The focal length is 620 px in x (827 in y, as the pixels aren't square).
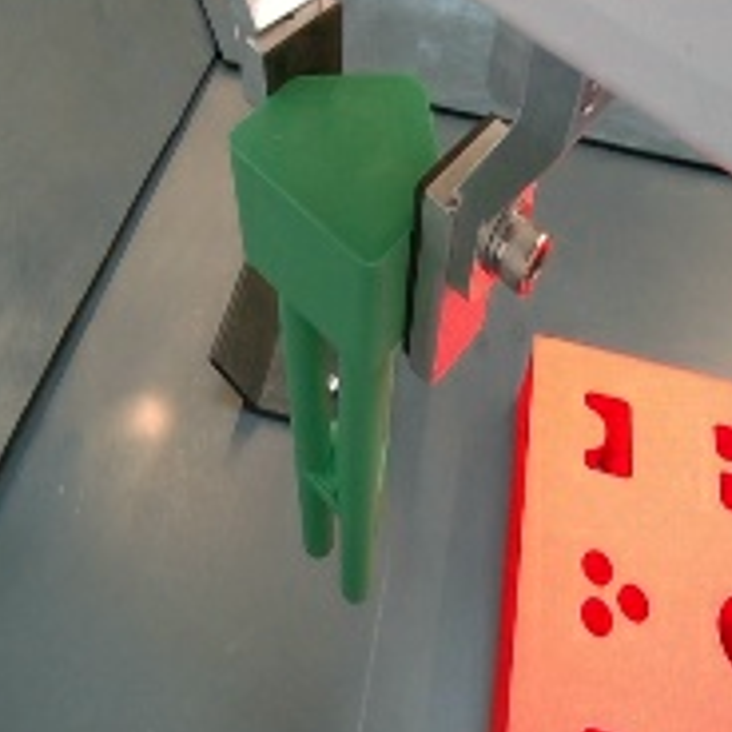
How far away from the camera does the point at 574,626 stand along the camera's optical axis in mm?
299

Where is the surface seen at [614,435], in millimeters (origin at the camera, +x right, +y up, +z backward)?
(148, -31, -376)

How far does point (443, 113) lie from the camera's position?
585mm

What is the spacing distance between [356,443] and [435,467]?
0.231 meters

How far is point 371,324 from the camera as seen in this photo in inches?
5.35

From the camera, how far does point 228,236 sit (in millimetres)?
498

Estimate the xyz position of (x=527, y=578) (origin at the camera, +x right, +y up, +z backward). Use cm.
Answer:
(8.0, -8.0, -31.0)

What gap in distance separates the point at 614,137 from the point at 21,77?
48.5 cm

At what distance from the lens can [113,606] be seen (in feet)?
1.140

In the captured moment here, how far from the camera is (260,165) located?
0.135 meters

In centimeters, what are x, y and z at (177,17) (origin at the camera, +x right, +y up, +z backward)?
(-18.0, 24.9, -58.7)

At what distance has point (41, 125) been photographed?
0.450 m

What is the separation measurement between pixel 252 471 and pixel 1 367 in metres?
0.173

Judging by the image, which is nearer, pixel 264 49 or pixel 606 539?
pixel 264 49

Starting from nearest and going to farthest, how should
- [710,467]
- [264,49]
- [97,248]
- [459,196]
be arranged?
[459,196]
[264,49]
[710,467]
[97,248]

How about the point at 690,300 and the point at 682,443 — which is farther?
the point at 690,300

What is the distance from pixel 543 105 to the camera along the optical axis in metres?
0.100

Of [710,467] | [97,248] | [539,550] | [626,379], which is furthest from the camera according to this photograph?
[97,248]

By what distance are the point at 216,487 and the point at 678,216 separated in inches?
15.97

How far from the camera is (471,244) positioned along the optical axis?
120mm

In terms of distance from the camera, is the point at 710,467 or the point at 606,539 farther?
the point at 710,467

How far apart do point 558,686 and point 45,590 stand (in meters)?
0.283

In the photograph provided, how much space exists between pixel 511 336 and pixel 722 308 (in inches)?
6.44
